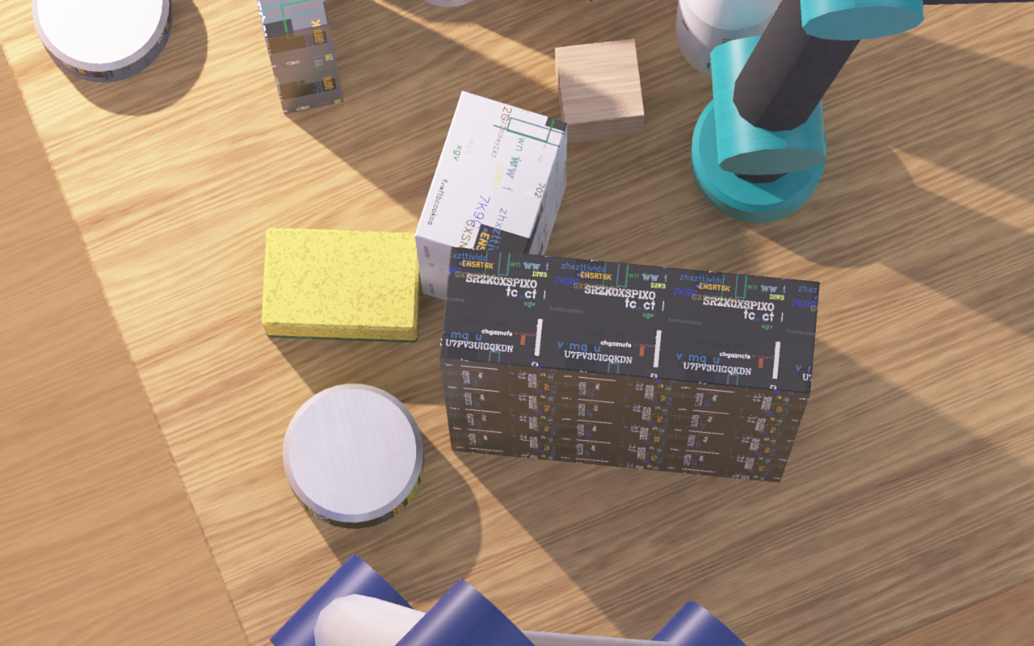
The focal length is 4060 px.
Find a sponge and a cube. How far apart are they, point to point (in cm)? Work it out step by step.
Sponge: pixel (341, 285), depth ≈ 246.8 cm
Cube: pixel (599, 90), depth ≈ 248.1 cm
Offset in the image plane ≈ 19.7 cm
Depth offset = 248.1 - 246.8 = 1.3 cm
Distance = sqrt(offset in the image plane^2 + depth offset^2) = sqrt(19.7^2 + 1.3^2) = 19.7 cm
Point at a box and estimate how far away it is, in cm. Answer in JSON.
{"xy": [492, 186], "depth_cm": 235.6}
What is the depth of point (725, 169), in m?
2.400
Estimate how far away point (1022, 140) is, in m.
2.523
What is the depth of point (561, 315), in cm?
220.4
